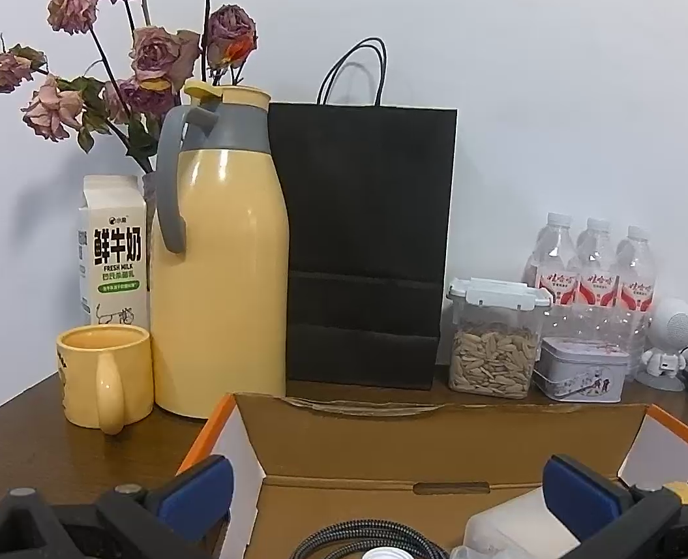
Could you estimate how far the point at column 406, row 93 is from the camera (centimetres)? 64.4 cm
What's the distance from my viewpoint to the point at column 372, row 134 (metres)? 0.547 m
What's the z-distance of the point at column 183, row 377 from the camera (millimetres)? 436 mm
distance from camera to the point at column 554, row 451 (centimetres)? 33.3 cm
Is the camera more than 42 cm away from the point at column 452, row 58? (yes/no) Yes
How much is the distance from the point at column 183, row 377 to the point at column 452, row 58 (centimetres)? 54.0 cm
